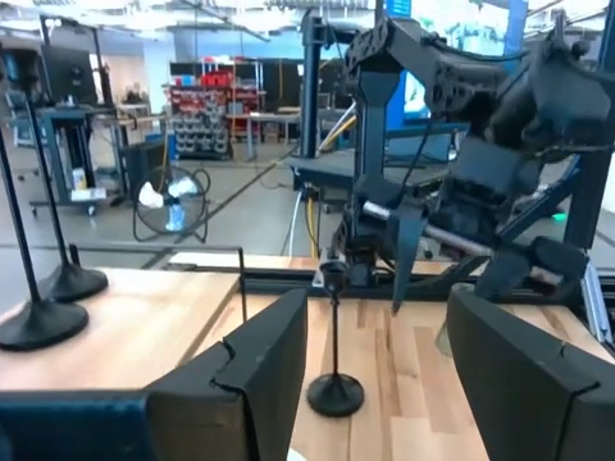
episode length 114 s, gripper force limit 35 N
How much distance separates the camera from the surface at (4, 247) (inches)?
around 126.5 inches
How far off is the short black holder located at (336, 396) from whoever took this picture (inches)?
around 18.5 inches
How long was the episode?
The episode was 114 s long.
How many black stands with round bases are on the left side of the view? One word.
Two
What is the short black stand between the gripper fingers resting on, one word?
Table
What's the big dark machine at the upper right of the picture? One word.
Robot
